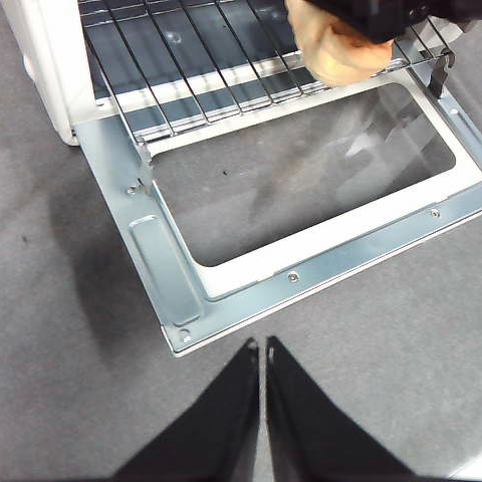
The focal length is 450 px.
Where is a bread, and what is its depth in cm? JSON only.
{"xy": [339, 55], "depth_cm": 28.1}
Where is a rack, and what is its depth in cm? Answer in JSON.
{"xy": [241, 54], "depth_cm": 37.8}
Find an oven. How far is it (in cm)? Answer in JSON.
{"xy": [257, 183], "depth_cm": 35.7}
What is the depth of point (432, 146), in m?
0.41
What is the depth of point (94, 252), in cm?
30.7
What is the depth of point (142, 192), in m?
0.29
